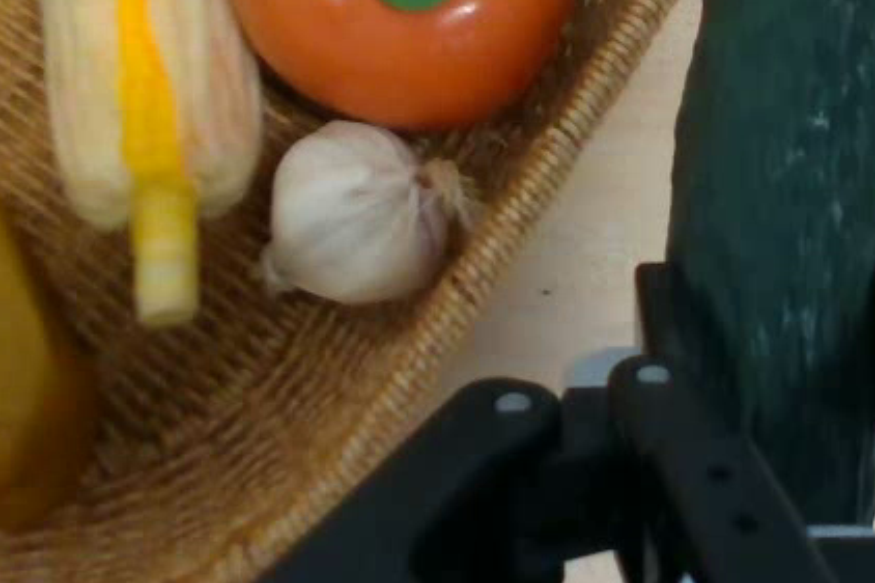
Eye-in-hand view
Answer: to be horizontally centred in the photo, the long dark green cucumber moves left.
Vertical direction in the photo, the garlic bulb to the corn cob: up.
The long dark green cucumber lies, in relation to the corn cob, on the right side of it in the image.
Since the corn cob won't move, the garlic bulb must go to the left in the image to meet it.
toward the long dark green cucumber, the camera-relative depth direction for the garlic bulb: closer
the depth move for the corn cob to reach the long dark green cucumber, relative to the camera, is closer
